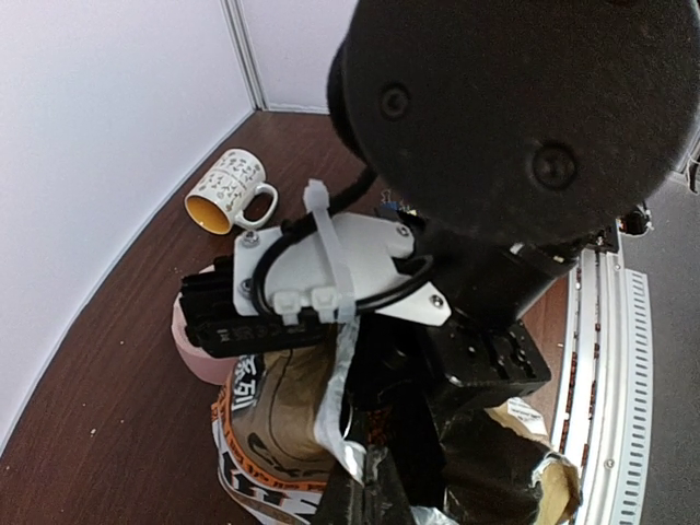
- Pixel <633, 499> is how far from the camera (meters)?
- About 0.265 m
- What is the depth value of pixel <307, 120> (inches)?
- About 29.6 in
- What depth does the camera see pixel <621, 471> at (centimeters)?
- About 28.6 cm
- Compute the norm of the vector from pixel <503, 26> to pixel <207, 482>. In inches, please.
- About 17.4 in
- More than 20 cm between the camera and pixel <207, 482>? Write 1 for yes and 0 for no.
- 1
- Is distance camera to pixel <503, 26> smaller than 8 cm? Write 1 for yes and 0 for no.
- 1
